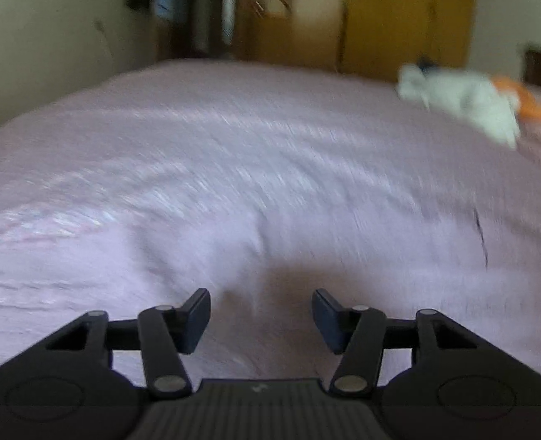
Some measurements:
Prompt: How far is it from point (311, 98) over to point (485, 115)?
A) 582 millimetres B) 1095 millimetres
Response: A)

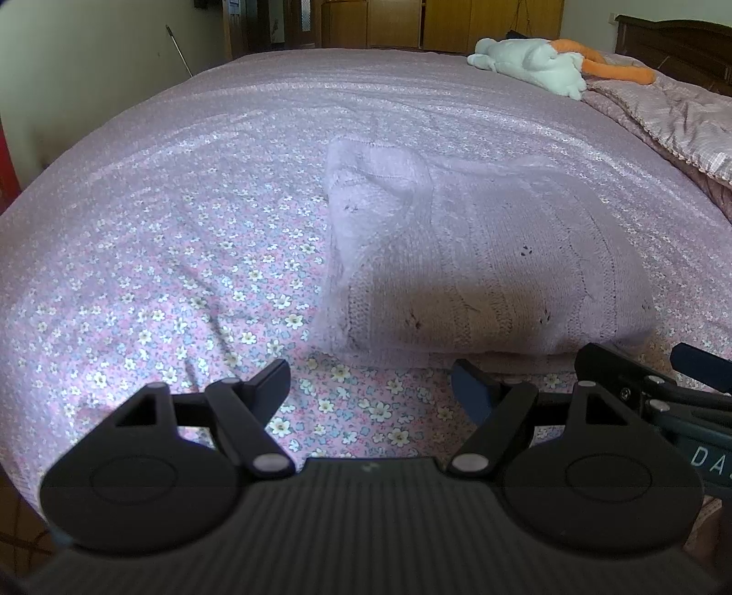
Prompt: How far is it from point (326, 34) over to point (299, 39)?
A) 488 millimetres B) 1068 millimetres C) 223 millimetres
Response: A)

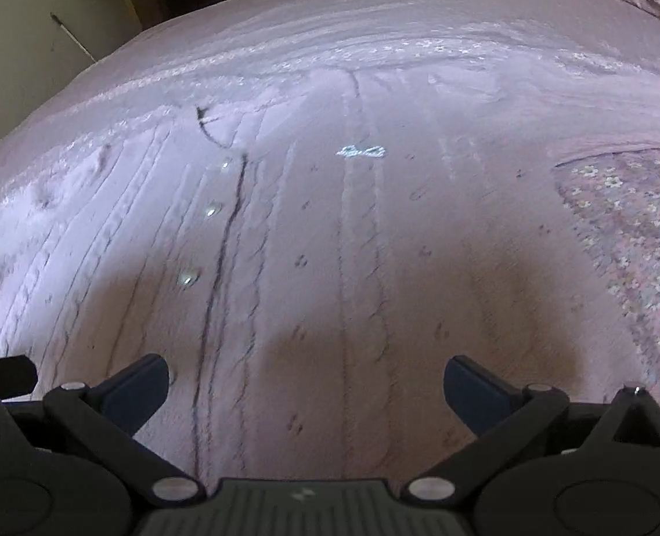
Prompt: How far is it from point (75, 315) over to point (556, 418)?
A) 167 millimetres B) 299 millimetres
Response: B)

